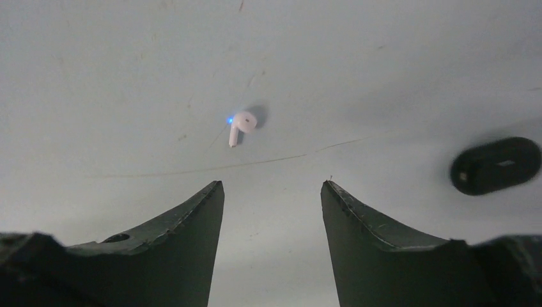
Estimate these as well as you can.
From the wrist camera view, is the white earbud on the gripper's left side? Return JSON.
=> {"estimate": true}
